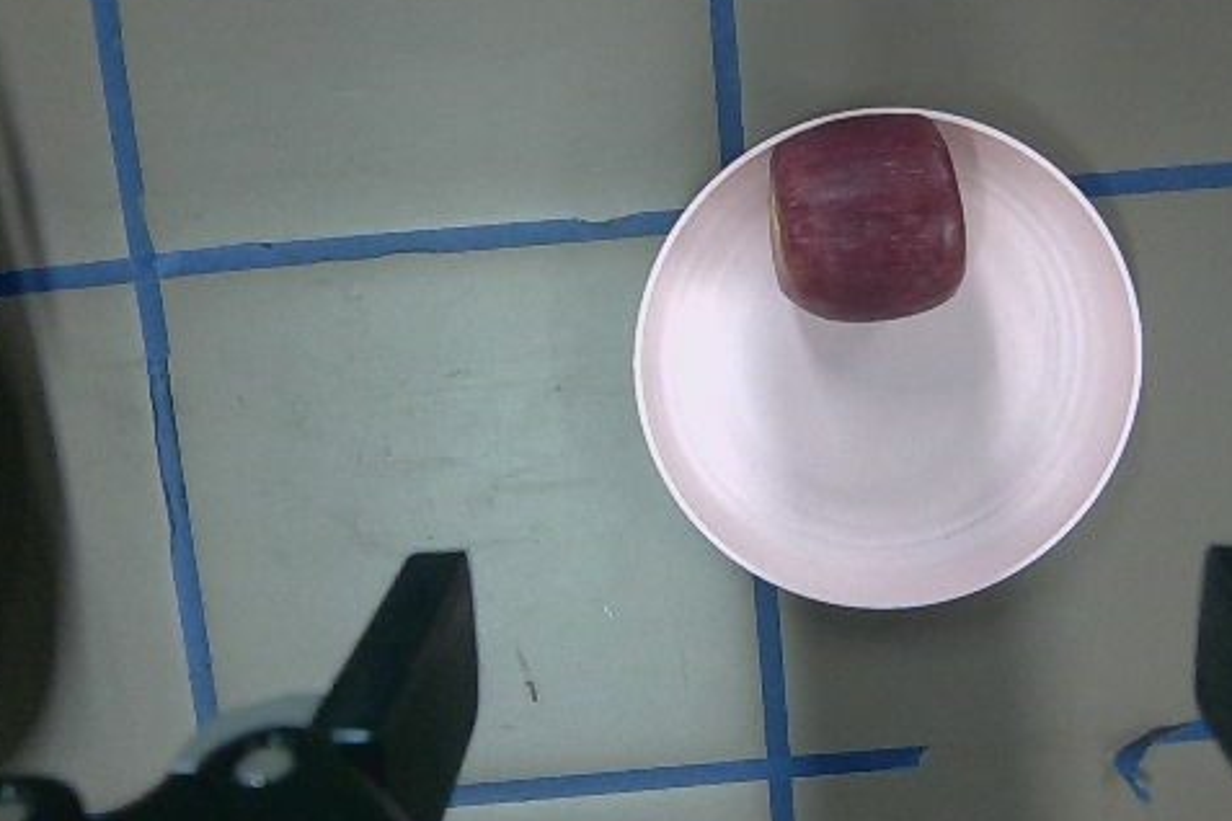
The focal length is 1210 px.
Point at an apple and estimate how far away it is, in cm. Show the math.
Pixel: (866, 194)
Opposite edges: (864, 117), (872, 321)
Apparent size = √((872 − 864)² + (321 − 117)²) = 204 px
Actual size ≈ 7.2 cm
Distance from the camera = focal length × actual size ÷ apparent size = 1210 × 7.2 ÷ 204 = 42.7 cm
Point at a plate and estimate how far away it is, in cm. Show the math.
Pixel: (884, 466)
Opposite edges: (634, 358), (1140, 358)
Apparent size = 1140 − 634 = 506 px
Actual size ≈ 19.8 cm
Distance from the camera = focal length × actual size ÷ apparent size = 1210 × 19.8 ÷ 506 = 47.3 cm
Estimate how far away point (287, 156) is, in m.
0.481
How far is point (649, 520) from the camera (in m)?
0.504
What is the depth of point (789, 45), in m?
0.479
